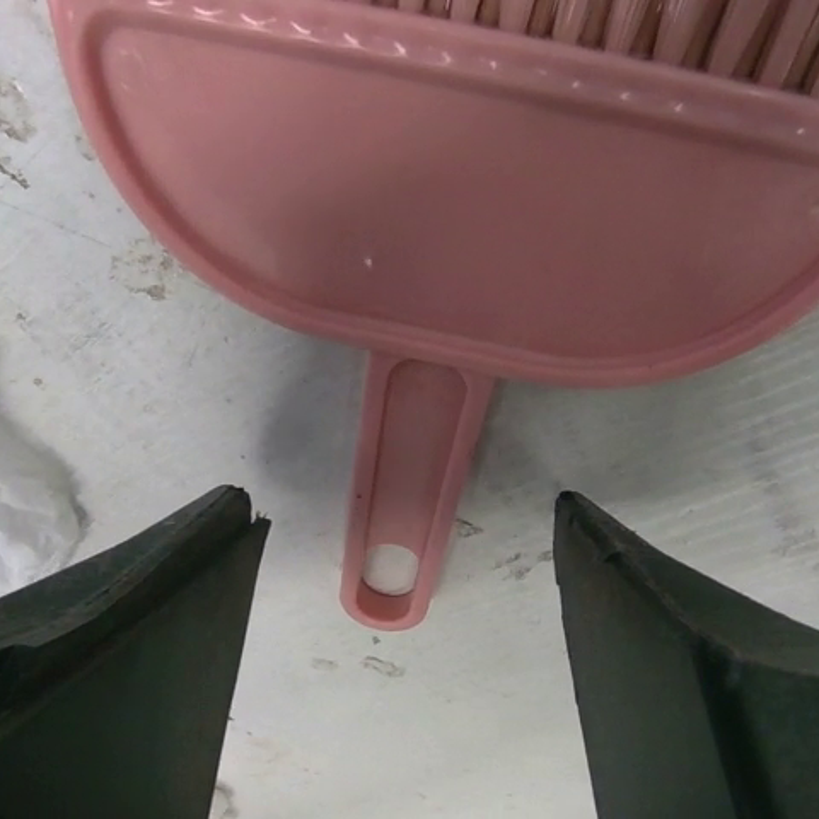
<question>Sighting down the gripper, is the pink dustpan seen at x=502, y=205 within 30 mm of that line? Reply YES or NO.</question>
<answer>NO.</answer>
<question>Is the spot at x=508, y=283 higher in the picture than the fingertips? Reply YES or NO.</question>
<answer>YES.</answer>
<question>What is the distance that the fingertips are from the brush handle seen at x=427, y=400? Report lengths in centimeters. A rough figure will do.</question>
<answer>That's about 2 cm.</answer>
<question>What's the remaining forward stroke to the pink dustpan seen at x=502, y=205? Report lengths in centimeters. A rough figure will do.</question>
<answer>I'd say 1 cm.</answer>
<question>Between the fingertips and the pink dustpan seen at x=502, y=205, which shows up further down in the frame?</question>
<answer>In the frame, the fingertips appear further down.</answer>
